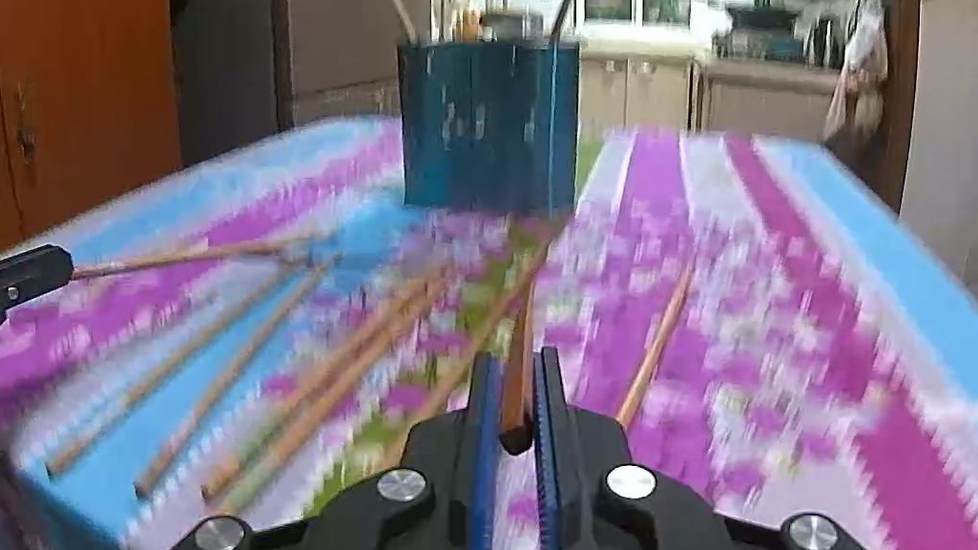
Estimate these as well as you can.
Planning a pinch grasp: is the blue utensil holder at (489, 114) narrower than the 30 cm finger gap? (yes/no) Yes.
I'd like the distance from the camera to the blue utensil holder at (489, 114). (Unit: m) 0.437 m.
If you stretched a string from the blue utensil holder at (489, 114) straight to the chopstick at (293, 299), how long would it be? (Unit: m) 0.202 m.
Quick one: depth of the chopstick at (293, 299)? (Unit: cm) 32.8 cm.
